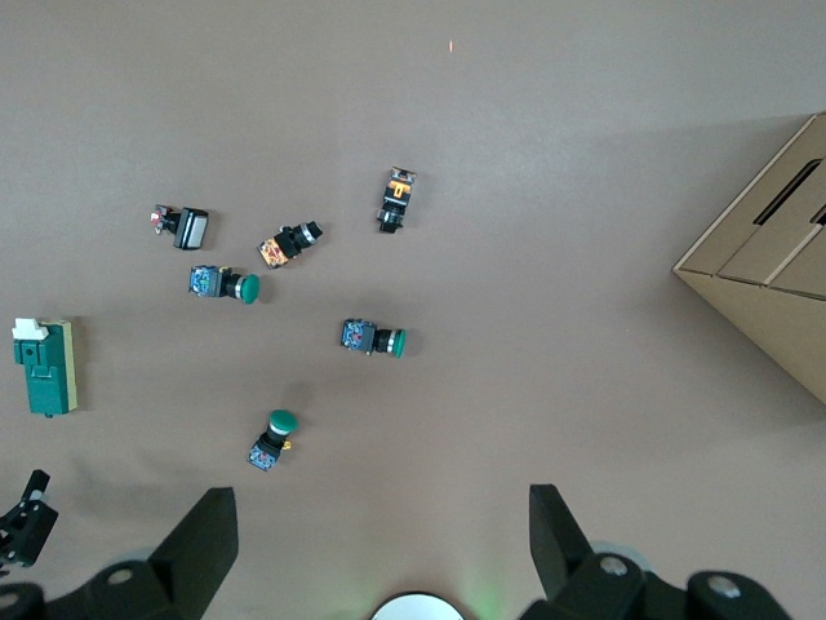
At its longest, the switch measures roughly 5.1 in.
